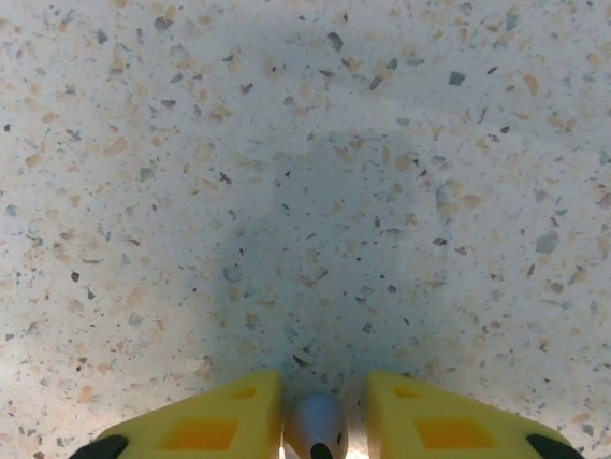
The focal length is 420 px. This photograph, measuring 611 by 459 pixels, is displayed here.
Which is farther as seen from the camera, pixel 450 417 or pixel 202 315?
pixel 202 315

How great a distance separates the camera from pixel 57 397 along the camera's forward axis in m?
0.10

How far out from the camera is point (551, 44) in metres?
0.08

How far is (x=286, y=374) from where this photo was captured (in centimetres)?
9.4

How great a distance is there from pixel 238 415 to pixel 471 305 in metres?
0.05

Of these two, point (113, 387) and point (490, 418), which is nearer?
point (490, 418)

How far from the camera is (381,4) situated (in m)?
0.08

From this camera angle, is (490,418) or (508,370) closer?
(490,418)

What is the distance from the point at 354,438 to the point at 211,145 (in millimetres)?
72

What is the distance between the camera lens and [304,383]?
0.09 m

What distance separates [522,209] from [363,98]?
40 mm

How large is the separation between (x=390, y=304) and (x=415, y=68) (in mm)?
49

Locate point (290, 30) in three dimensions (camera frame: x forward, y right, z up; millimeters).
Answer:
(86, -3, 40)

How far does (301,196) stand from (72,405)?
2.87 inches

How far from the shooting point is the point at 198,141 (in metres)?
0.09

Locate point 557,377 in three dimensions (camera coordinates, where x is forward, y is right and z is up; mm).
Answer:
(89, 55, -32)

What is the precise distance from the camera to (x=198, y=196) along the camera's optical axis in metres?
0.09

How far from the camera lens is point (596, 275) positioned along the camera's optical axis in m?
0.09

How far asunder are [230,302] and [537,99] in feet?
0.25

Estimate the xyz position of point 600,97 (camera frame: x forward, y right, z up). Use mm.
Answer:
(82, 59, 27)

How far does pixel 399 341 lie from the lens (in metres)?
0.09
